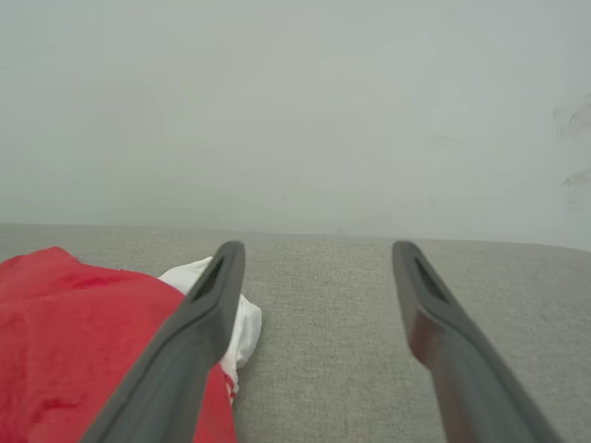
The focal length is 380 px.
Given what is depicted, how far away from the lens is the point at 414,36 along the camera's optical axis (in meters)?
0.480

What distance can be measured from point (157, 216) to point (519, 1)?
60.6cm

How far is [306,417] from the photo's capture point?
0.201 m

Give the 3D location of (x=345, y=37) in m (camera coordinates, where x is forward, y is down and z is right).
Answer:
(0.489, -0.243, 0.067)

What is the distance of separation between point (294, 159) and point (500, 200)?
0.324 m

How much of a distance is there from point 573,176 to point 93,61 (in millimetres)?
722

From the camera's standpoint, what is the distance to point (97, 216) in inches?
25.32

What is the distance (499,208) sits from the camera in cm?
56.5

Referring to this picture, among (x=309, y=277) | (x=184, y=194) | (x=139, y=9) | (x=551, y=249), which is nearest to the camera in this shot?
(x=309, y=277)

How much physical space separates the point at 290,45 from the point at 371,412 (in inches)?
17.99

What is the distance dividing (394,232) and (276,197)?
19.9cm

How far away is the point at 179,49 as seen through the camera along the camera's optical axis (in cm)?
51.7

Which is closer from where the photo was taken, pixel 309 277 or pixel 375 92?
pixel 309 277

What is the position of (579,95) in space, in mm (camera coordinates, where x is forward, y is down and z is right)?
(486, -175, 391)

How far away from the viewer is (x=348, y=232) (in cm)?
60.6

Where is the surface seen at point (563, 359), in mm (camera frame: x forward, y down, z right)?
(241, 95, 186)

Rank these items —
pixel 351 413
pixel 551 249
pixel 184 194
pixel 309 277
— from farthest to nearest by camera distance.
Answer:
pixel 184 194 → pixel 551 249 → pixel 309 277 → pixel 351 413

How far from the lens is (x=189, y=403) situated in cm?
7.2

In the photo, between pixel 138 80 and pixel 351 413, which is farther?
pixel 138 80

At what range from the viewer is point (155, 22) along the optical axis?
50.6 centimetres

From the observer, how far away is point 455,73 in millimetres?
493

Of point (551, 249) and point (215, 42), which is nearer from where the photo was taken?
point (551, 249)

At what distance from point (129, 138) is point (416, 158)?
43.5cm
